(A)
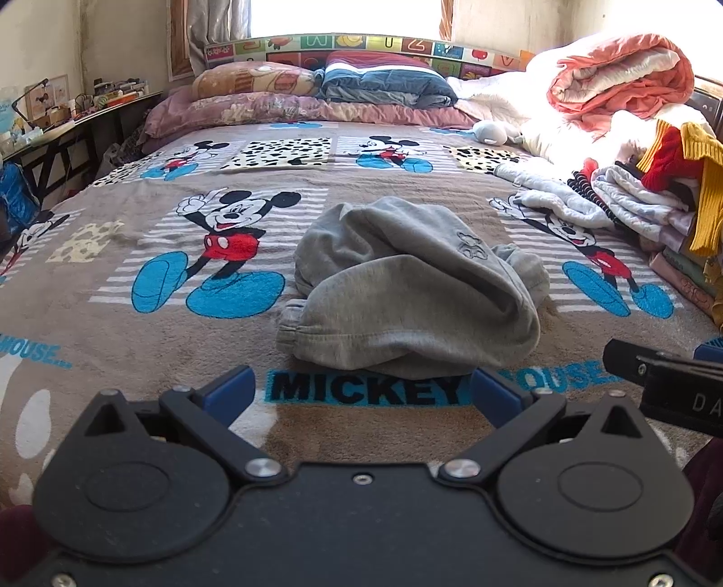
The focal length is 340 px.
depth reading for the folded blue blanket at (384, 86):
120 cm
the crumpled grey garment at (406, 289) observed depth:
30 cm
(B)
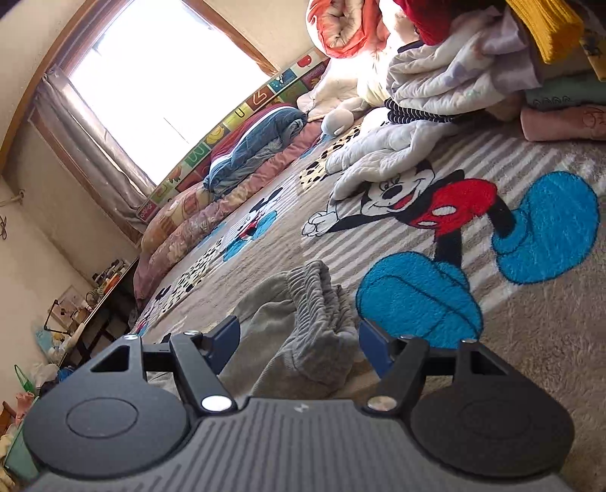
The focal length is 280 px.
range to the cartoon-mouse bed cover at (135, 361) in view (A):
28 cm
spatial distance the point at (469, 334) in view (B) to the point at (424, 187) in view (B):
21 cm
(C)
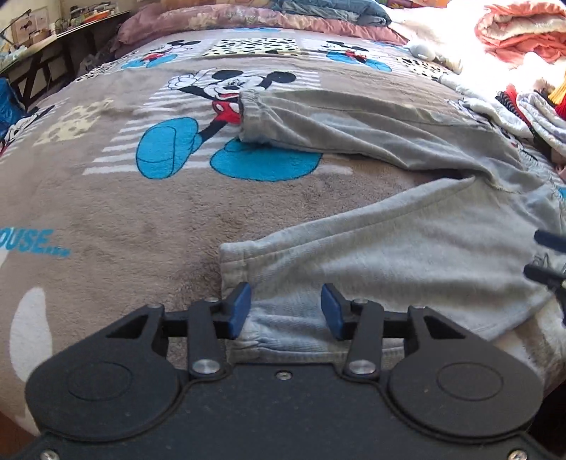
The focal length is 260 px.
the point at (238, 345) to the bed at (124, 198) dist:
18 cm
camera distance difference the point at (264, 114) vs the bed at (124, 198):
4 cm
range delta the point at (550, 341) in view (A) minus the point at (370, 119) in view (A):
-89 cm
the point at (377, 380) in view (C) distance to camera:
5 cm
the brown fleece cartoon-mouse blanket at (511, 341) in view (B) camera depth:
11 cm
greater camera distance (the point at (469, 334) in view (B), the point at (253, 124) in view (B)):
the point at (253, 124) in view (B)
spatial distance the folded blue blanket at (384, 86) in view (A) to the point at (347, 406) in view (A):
133 cm
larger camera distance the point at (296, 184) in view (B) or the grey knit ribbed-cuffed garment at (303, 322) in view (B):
the point at (296, 184) in view (B)
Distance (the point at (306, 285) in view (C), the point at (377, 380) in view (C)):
11 cm
